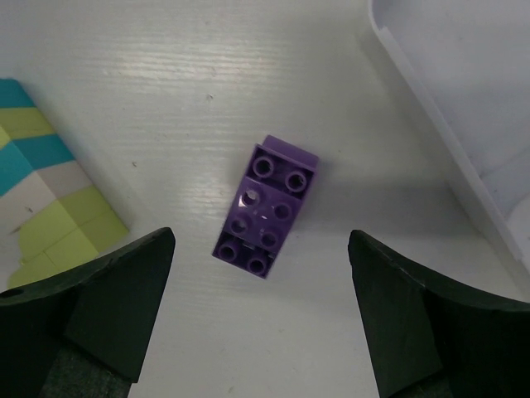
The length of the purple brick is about 70 mm.
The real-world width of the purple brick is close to 31 mm.
